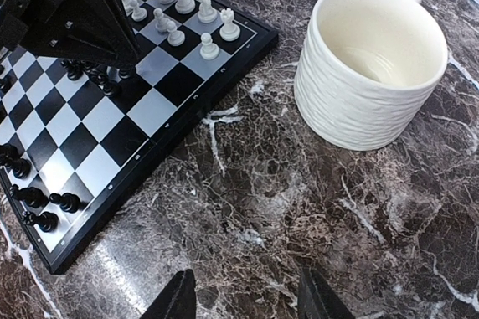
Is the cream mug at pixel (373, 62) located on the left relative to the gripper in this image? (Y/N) N.
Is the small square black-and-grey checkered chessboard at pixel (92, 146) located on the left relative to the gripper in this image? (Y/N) Y.
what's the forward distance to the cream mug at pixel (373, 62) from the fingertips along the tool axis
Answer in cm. 15.3 cm.
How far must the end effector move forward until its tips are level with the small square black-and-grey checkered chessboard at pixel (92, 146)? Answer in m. 0.127 m.
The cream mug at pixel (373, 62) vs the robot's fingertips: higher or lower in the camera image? Higher.
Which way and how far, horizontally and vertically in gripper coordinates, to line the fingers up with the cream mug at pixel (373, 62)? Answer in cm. Right by 10.1 cm / up by 5.2 cm.
